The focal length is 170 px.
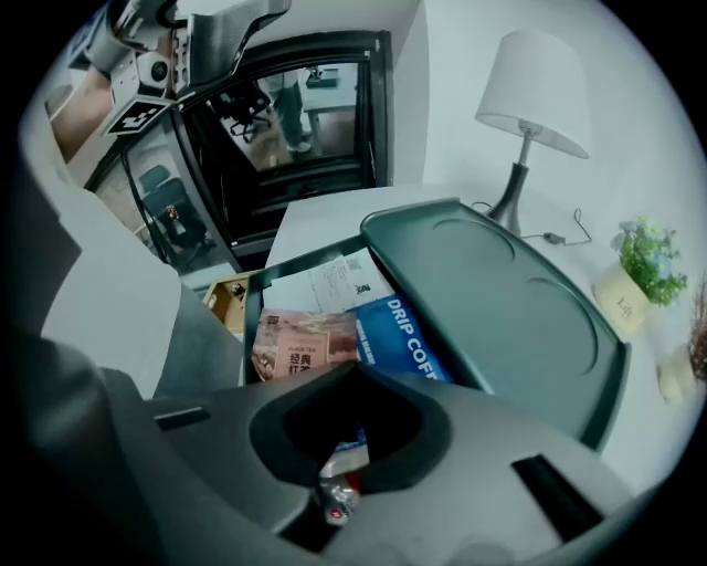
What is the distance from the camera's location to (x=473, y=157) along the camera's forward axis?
409mm

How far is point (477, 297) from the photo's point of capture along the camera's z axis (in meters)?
0.10

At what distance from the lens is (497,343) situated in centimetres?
7.2

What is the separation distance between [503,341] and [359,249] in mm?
139

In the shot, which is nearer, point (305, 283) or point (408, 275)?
point (408, 275)

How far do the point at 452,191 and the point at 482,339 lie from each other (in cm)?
48.7

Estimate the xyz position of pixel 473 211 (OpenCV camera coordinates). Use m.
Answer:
(0.138, -0.080, 0.164)

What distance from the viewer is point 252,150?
1.26 metres

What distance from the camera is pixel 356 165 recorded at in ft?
3.64

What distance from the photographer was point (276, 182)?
1.08m

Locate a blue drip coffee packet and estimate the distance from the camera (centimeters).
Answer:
(398, 337), 11.1 centimeters

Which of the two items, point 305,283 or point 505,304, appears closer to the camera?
point 505,304

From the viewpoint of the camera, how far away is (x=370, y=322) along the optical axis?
121mm

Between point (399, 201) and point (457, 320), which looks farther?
point (399, 201)

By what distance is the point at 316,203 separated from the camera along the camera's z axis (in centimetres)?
40.9

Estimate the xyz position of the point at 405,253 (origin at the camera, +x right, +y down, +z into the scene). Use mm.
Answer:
(40, -21, 131)

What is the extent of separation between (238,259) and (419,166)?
1.04 meters

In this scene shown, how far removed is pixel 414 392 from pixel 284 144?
1.90m

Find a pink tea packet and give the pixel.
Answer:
[299,345]
